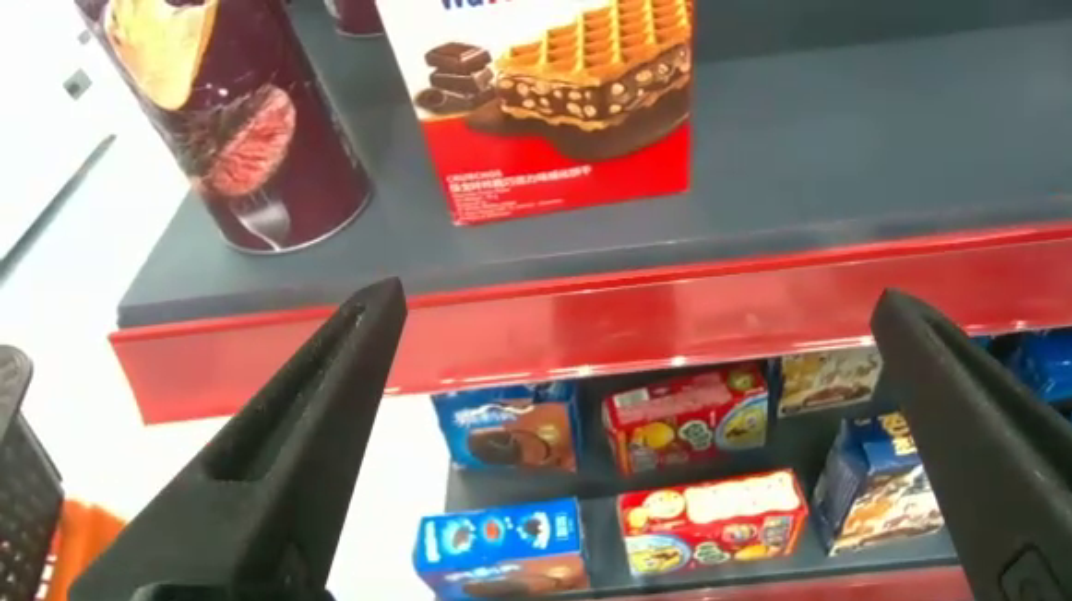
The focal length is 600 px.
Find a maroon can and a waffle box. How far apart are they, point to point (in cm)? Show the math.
Maroon can: at (207, 54), depth ≈ 17.9 cm
Waffle box: at (547, 80), depth ≈ 19.0 cm
Gap across the image ≈ 10.2 cm
Depth gap = 19.0 - 17.9 = 1.1 cm
Total distance = √(gap across the image² + depth gap²) = √(10.2² + 1.1²) = 10.3 cm
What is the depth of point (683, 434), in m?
0.543
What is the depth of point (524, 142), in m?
0.205
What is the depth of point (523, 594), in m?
0.500
